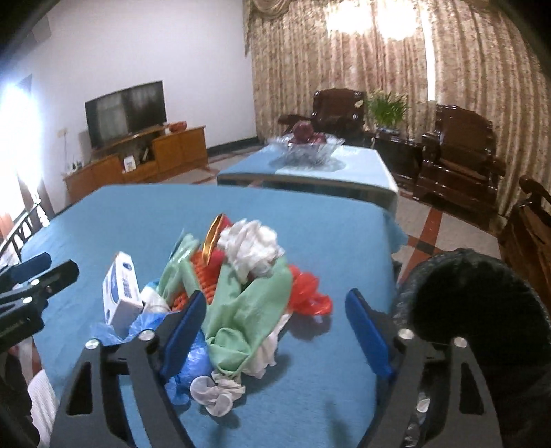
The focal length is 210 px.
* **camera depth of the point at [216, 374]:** 13.6 cm
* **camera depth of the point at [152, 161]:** 232.7 cm
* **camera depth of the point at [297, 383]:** 15.2 cm
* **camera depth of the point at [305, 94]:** 265.9 cm
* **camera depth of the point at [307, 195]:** 47.2 cm
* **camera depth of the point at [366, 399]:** 12.8 cm
